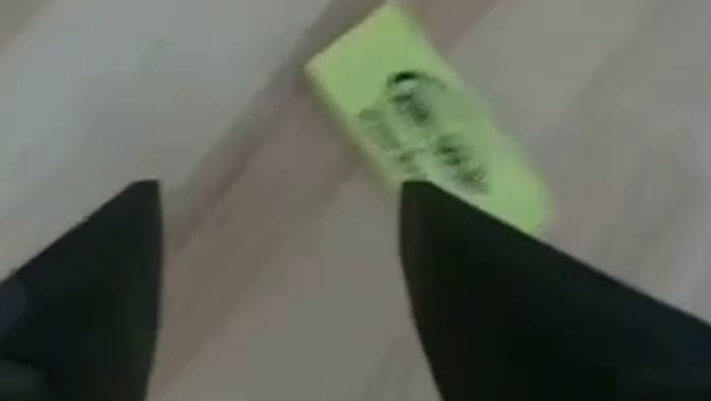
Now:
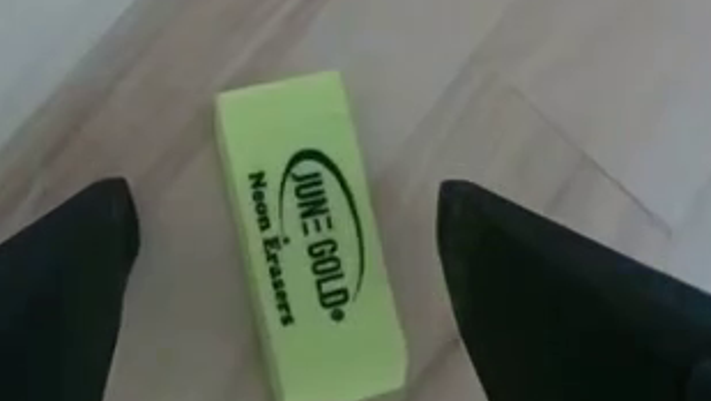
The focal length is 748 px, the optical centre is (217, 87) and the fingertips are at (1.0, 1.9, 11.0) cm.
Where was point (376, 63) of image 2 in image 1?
[505, 91]
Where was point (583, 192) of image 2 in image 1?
[697, 202]
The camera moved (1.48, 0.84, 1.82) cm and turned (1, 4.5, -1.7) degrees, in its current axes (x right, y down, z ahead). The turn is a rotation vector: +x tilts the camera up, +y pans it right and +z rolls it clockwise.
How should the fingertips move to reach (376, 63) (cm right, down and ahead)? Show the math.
In image 1: (505, 91)
Lens distortion: small
Corrected for the turn = (505, 91) rotated by (-1, -4.5, 1.7) degrees = (439, 111)
Disparity in x = 439 - 376 = 63 px
Pixels from centre = 439 - 217 = 222 px
Depth = (focal length × move right - pixels from centre × move ahead) / disparity = (748 × 1.48 - 222 × 1.82) / 63 = (1107.04 - 404.04) / 63 = 703 / 63 = 11.2 cm
Right of the camera = (x - centre x) × depth / focal length = (376 - 217) × 11.2 / 748 = 2.4 cm
Down from the camera = (y - centre y) × depth / focal length = (63 - 87) × 11.2 / 748 = -0.4 cm
Offset = (right, down, depth) - fingertips = (2.4, -0.4, 11.2) - (1.0, 1.9, 11.0) = (1.4, -2.3, 0.2) cm
Between the fingers? no
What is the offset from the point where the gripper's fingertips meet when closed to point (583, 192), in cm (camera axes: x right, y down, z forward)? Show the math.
In image 1: (697, 202)
Lens distortion: small
Corrected for the turn = (697, 202) rotated by (-1, -4.5, 1.7) degrees = (616, 223)
Disparity in x = 616 - 583 = 33 px
Pixels from centre = 616 - 217 = 399 px
Depth = (focal length × move right - pixels from centre × move ahead) / disparity = (748 × 1.48 - 399 × 1.82) / 33 = (1107.04 - 726.18) / 33 = 380.86 / 33 = 11.5 cm
Right of the camera = (x - centre x) × depth / focal length = (583 - 217) × 11.5 / 748 = 5.6 cm
Down from the camera = (y - centre y) × depth / focal length = (192 - 87) × 11.5 / 748 = 1.6 cm
Offset = (right, down, depth) - fingertips = (5.6, 1.6, 11.5) - (1.0, 1.9, 11.0) = (4.6, -0.3, 0.5) cm
Between the fingers? maybe
